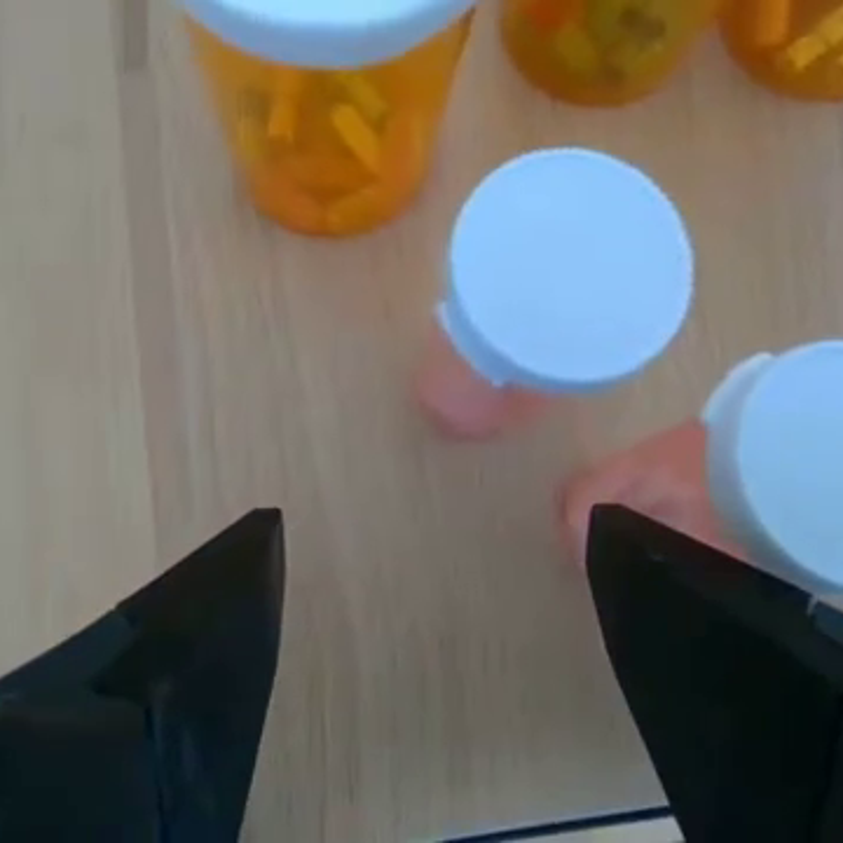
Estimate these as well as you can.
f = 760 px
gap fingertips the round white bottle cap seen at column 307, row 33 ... 68 millimetres.
